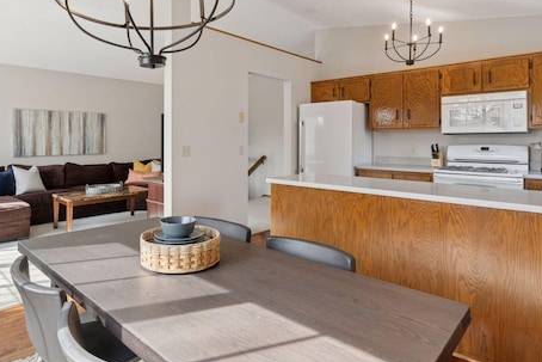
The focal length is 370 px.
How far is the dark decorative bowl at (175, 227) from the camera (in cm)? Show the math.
Opposite edges: (159, 225), (195, 225)
Actual size ≈ 14.4 cm
Apparent size = 195 - 159 = 36 px
Distance from the camera = focal length · actual size / apparent size = 370 · 14.4 / 36 = 148.0 cm
